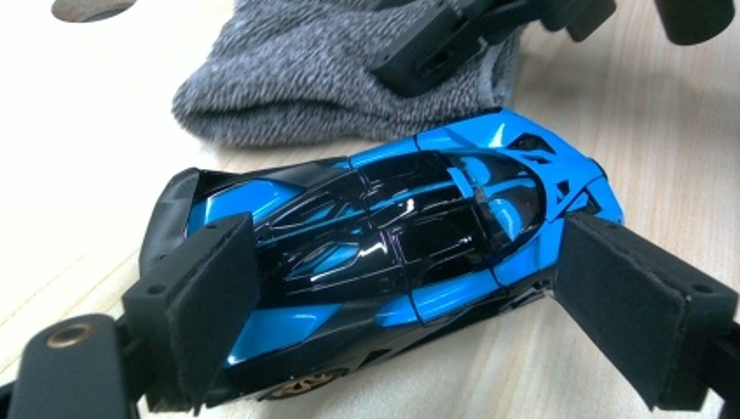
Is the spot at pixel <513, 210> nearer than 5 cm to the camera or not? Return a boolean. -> False
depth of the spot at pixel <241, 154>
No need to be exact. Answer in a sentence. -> It's roughly 16 cm from the lens.
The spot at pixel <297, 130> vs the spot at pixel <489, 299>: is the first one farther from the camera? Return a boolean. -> True
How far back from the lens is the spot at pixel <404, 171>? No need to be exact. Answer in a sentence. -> That's 12 cm.
